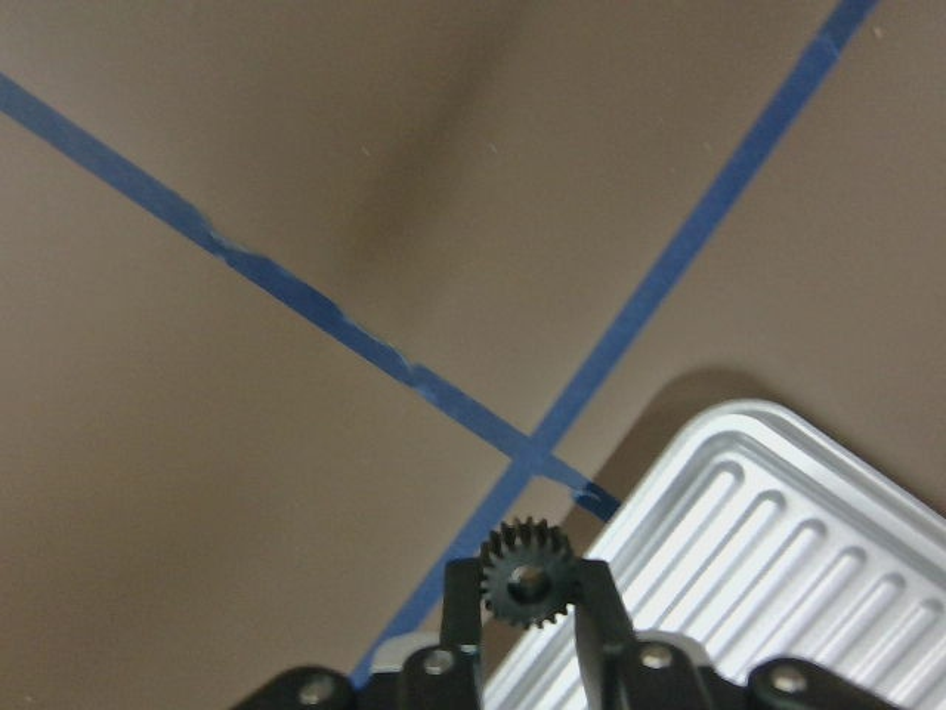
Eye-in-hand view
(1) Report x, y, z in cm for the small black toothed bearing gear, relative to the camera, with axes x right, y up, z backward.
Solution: (1.1, -4.5, -14.9)
